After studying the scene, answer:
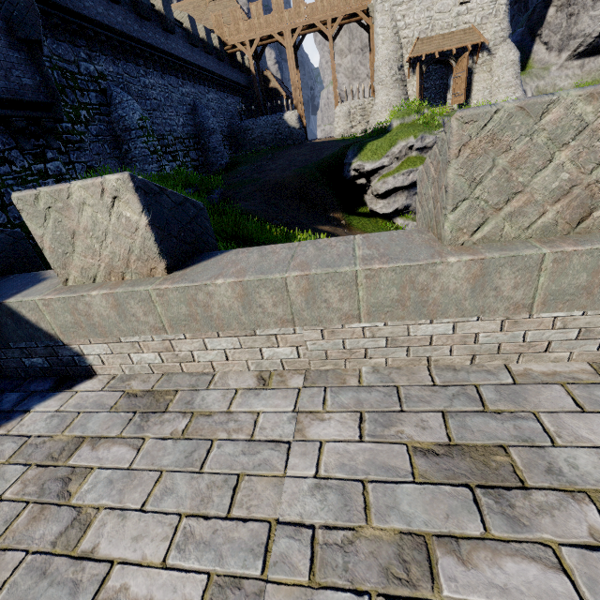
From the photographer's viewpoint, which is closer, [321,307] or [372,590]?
[372,590]

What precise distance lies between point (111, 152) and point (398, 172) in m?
15.9

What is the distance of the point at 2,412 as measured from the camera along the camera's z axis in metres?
3.26

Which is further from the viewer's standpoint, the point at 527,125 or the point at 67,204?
the point at 67,204

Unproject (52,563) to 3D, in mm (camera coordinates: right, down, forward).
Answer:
(-1529, 1634, 1857)

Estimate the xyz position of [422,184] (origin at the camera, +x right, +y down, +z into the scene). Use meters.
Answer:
(1.29, -1.22, 3.15)

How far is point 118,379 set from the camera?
3406 millimetres

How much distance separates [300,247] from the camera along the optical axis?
314 cm

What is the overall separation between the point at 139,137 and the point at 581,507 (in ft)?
69.9

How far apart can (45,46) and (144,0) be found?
9.07 m

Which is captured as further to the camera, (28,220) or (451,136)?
(28,220)

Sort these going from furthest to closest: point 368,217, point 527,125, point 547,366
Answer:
point 368,217 > point 547,366 > point 527,125

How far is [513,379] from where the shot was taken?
2520 mm

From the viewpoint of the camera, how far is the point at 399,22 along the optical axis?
2483 cm

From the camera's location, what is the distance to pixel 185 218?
3400mm

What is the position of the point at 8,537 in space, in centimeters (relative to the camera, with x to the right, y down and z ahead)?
(-199, 163, 205)

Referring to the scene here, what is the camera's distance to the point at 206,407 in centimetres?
280

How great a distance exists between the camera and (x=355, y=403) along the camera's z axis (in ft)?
8.35

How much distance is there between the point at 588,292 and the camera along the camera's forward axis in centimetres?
227

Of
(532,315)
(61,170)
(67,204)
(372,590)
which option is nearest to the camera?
(372,590)

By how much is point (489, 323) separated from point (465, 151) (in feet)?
4.53

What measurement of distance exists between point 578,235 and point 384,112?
101ft

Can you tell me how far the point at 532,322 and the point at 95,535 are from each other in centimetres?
355
